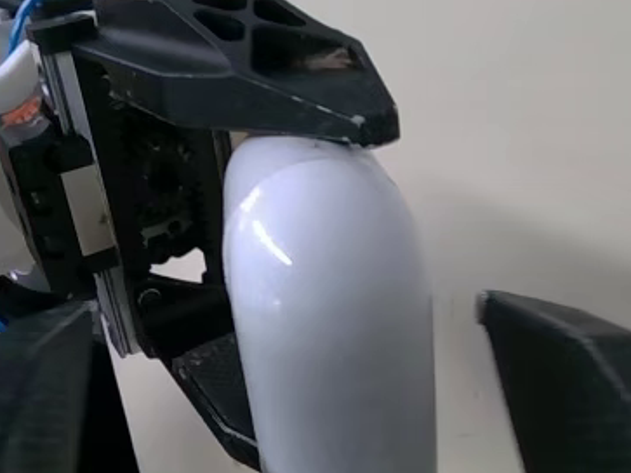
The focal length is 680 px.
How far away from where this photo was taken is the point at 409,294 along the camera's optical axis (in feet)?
0.253

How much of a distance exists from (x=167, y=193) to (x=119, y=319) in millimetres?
35

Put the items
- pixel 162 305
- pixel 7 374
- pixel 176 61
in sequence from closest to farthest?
1. pixel 7 374
2. pixel 176 61
3. pixel 162 305

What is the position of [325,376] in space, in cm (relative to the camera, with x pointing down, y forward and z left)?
(1.5, 7.4, -0.1)

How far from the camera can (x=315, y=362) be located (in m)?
0.074

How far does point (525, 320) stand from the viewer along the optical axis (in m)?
0.085

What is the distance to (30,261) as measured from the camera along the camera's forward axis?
0.537ft

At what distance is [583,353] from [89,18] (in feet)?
0.369

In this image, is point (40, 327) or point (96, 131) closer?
point (40, 327)

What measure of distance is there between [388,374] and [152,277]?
3.78 inches

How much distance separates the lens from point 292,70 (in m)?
0.093

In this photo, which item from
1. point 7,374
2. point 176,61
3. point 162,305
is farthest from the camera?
point 162,305

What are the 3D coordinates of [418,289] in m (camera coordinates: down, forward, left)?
(0.006, 0.079, -0.012)

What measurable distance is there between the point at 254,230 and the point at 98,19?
0.081 m

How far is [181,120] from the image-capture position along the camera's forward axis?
101 millimetres

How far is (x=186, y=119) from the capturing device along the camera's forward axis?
99mm

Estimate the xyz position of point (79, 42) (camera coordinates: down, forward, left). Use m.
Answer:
(-0.039, 0.132, 0.048)

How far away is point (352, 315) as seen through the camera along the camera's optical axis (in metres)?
0.073

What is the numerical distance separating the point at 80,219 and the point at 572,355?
113 mm

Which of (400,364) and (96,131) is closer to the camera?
(400,364)

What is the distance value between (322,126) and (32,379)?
1.75 inches

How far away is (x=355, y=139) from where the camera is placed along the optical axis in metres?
0.082

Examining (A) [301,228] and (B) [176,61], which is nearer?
(A) [301,228]
